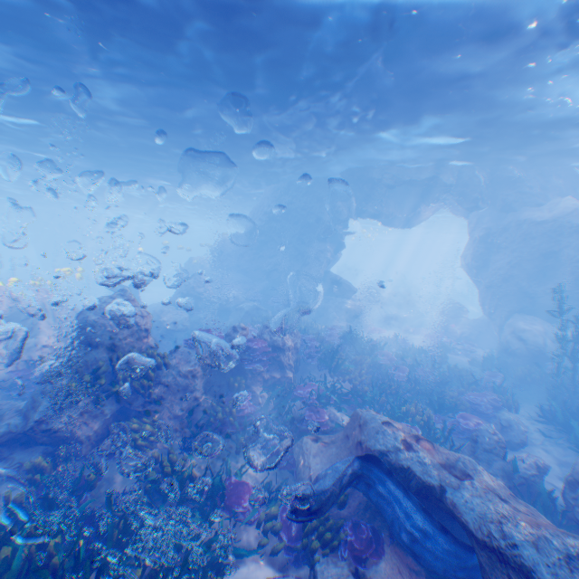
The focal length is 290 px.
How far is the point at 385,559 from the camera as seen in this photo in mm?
5434

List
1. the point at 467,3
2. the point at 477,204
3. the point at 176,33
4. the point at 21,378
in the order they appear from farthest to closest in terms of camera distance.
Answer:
1. the point at 477,204
2. the point at 21,378
3. the point at 176,33
4. the point at 467,3

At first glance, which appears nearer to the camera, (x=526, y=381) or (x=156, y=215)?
(x=526, y=381)

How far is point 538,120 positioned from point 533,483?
14.7m

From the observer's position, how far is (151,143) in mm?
17203

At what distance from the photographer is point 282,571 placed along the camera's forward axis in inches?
228

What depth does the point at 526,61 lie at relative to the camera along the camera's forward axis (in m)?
9.42

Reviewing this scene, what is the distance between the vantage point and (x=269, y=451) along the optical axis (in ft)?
29.1

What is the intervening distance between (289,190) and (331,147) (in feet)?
24.4

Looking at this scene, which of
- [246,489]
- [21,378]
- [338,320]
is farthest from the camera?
[338,320]

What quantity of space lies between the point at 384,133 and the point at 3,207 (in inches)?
2172

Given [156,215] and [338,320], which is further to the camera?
[156,215]

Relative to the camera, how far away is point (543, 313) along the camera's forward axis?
59.4ft

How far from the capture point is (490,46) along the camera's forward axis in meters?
8.88

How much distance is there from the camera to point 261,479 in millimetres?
8109

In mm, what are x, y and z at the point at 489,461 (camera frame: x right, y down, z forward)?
(5554, 4776, 8023)

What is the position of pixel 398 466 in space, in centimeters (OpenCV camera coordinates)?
(233, 378, 620)

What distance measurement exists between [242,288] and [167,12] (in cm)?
1966

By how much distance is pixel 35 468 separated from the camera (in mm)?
6551

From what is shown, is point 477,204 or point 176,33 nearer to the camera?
point 176,33

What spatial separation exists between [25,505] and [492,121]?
20.2 metres

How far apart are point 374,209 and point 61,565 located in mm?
22871

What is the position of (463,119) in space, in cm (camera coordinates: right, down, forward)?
(796, -775, 1323)
